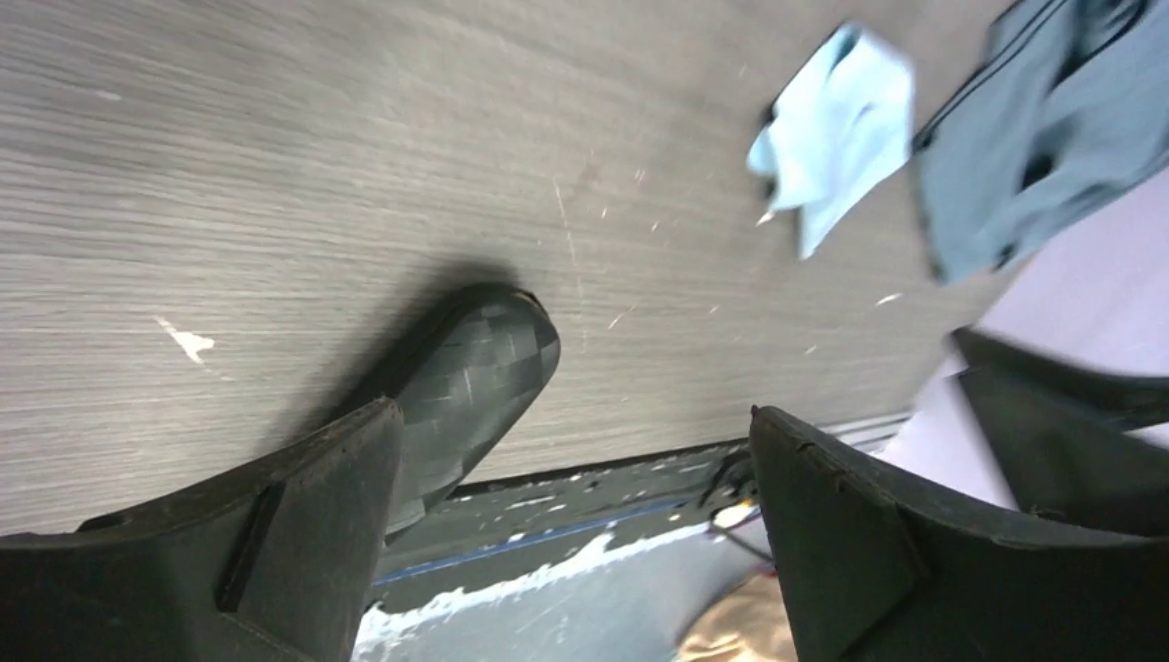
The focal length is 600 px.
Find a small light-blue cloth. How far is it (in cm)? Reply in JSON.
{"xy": [830, 148], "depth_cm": 30.9}
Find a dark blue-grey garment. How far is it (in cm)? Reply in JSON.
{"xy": [1045, 138], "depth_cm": 43.2}
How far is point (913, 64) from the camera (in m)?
0.321
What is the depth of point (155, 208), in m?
0.171
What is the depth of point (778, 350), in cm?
45.1
